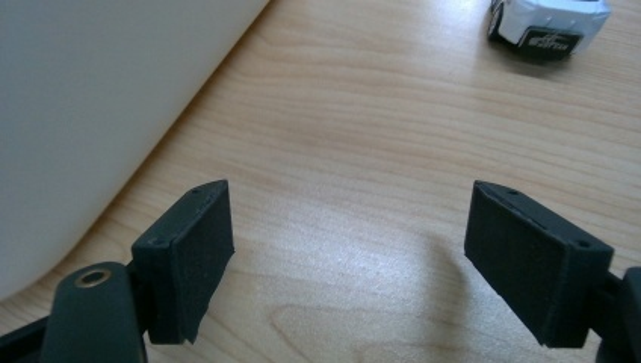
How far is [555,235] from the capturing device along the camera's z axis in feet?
0.212

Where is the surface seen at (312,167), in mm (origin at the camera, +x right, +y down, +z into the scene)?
(-3, -6, 131)

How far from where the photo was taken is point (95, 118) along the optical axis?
0.103 meters

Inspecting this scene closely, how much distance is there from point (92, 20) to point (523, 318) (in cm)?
13.7

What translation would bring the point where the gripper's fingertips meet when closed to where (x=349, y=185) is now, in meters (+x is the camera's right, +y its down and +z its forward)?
(0.003, -0.007, 0.014)

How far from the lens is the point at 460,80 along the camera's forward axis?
0.153 m

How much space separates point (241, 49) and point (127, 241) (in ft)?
0.347

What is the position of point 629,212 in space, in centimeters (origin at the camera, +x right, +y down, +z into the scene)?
(11.3, 1.1, 11.9)

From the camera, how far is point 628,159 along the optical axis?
0.427 ft

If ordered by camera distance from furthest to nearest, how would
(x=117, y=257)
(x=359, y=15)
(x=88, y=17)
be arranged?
(x=359, y=15) > (x=117, y=257) > (x=88, y=17)

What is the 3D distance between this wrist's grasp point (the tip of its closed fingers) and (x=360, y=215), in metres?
0.011

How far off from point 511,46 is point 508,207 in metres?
0.128

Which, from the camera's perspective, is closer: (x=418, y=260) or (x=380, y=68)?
(x=418, y=260)

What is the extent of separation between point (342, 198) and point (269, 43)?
0.316ft

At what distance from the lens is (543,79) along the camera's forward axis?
15.3 centimetres

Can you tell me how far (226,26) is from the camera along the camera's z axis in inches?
5.66

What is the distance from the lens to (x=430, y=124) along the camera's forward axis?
0.140 m

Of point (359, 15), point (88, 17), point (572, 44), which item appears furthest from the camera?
point (359, 15)

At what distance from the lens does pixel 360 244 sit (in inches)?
4.51

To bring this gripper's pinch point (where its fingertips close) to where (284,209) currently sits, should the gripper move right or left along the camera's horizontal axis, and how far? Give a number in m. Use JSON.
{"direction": "left", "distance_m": 0.022}

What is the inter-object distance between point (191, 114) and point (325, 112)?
0.196 feet

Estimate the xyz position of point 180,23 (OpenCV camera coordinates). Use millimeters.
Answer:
(-51, -59, 121)

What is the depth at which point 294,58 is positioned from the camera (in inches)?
6.40

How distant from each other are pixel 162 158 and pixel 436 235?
0.111 m

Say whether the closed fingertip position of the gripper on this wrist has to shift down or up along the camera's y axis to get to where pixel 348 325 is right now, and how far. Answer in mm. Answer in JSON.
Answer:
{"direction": "down", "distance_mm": 36}

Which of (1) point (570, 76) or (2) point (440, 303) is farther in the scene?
(1) point (570, 76)

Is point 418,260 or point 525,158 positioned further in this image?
point 525,158
